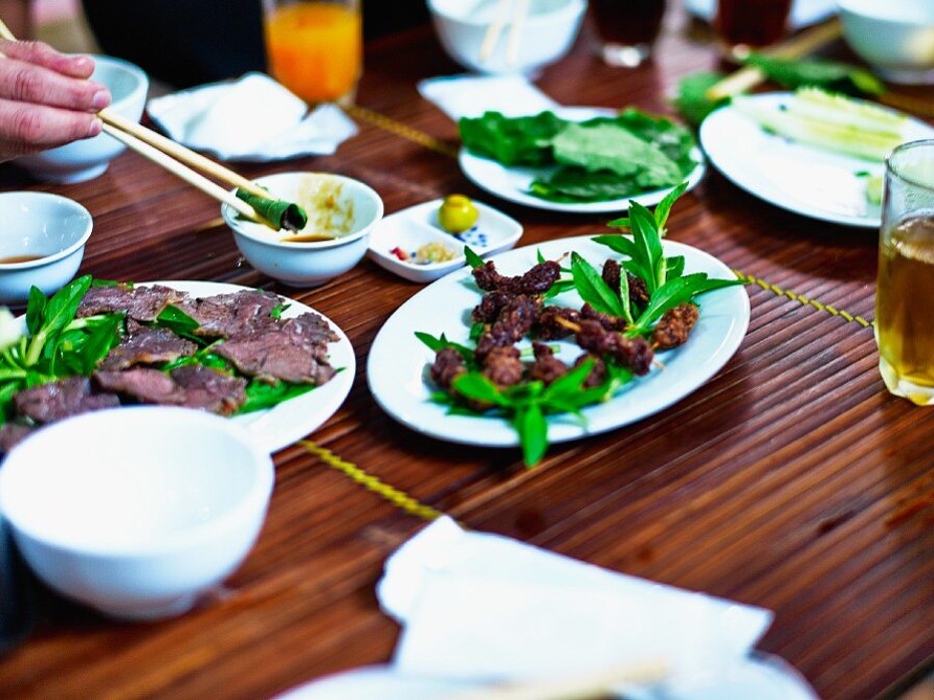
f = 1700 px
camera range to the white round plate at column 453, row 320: 38 inches
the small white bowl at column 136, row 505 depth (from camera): 31 inches
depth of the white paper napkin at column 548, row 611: 29 inches
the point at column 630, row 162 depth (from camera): 44 inches
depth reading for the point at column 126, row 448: 32 inches
